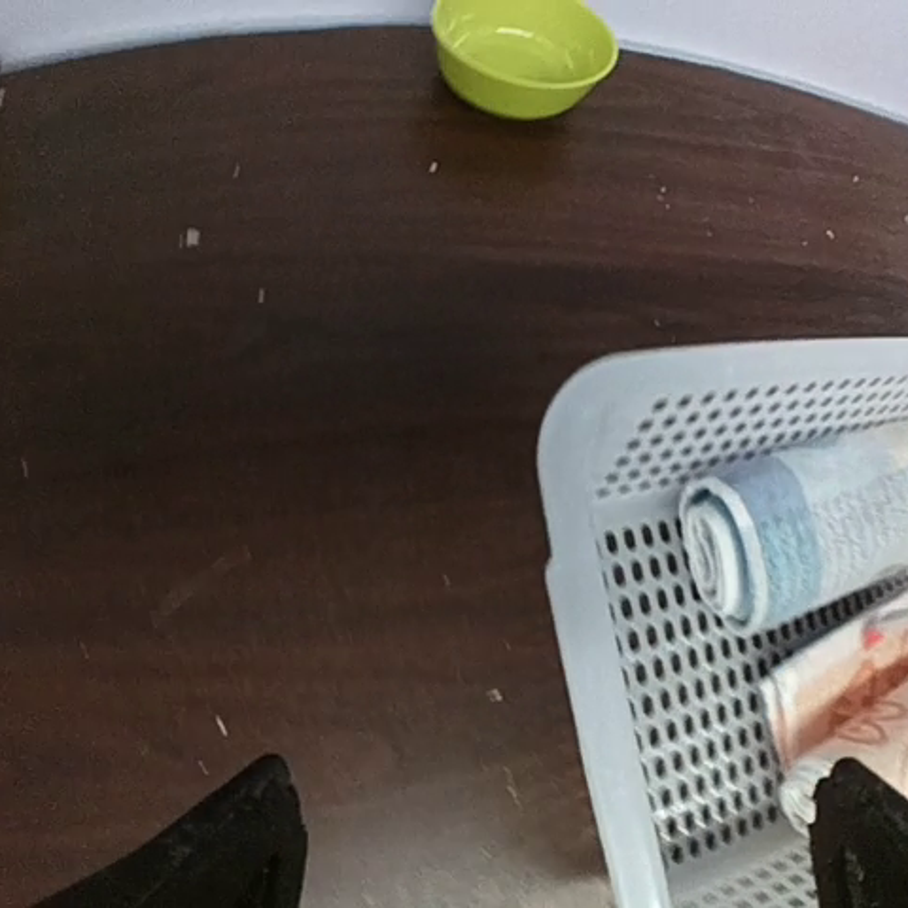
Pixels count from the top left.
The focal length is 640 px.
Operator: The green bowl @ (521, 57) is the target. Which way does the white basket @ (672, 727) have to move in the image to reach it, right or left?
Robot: Left
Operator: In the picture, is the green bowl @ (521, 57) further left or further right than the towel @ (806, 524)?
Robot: Left
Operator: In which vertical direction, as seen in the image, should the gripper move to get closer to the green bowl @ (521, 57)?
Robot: Up
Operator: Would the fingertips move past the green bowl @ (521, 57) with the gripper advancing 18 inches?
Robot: Yes
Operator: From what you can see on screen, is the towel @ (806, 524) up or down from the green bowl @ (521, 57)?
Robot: Down
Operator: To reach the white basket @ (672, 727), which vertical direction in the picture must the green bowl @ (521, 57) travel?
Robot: Down
